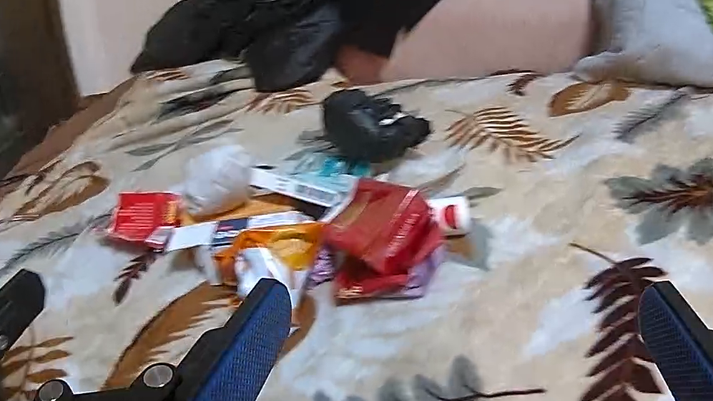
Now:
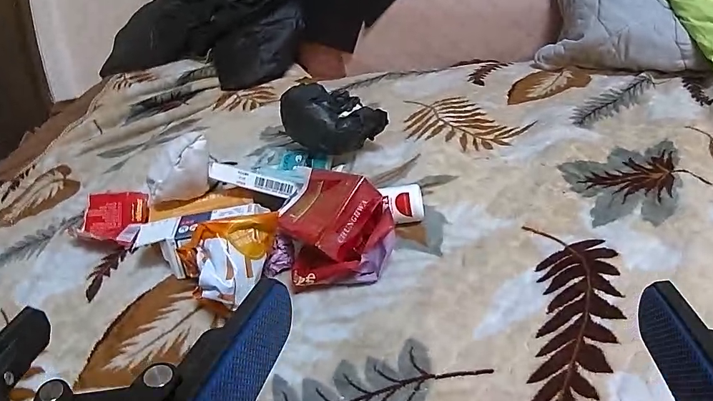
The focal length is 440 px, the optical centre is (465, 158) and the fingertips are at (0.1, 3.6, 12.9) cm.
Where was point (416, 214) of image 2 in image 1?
[463, 227]
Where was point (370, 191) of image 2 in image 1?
[419, 203]
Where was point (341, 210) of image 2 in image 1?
[390, 223]
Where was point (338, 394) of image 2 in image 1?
out of view
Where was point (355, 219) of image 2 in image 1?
[405, 232]
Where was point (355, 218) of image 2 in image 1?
[404, 231]
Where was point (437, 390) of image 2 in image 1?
out of view
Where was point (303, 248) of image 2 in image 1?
[346, 260]
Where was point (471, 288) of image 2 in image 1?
[519, 305]
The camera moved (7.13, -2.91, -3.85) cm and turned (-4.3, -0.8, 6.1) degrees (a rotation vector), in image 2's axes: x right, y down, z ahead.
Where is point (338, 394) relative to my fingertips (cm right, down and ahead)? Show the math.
Match in image 1: out of view, so can't triangulate
Depth by eye ≈ 24.6 cm
Right of the camera ≈ -8.2 cm
Down from the camera ≈ 15.2 cm
From the fingertips = (right, down, depth) - fingertips = (-8.2, 15.2, 24.6) - (0.1, 3.6, 12.9) = (-8.3, 11.6, 11.7) cm
Is that point where the fingertips would close? no
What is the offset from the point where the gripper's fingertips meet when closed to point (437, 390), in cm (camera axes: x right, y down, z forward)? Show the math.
Match in image 1: out of view, so can't triangulate
Depth by eye ≈ 25.1 cm
Right of the camera ≈ -1.8 cm
Down from the camera ≈ 14.7 cm
From the fingertips = (right, down, depth) - fingertips = (-1.8, 14.7, 25.1) - (0.1, 3.6, 12.9) = (-1.9, 11.1, 12.2) cm
Is that point where the fingertips would close? no
